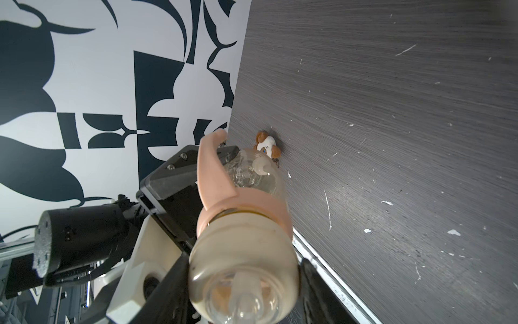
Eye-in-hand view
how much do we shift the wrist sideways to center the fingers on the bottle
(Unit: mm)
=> 3 millimeters left
